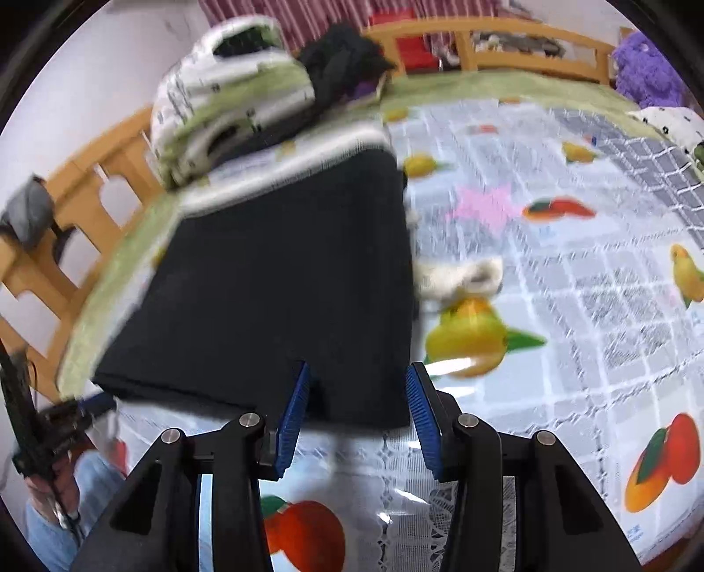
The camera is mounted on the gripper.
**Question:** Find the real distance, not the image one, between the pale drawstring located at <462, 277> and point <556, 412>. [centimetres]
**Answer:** 10.9cm

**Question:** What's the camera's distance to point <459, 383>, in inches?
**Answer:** 5.7in

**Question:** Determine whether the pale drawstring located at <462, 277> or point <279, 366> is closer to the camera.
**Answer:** Point <279, 366>

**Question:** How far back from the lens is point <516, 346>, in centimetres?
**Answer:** 14.6cm

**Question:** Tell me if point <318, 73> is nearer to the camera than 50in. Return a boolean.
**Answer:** True

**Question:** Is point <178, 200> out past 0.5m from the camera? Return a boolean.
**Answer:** True

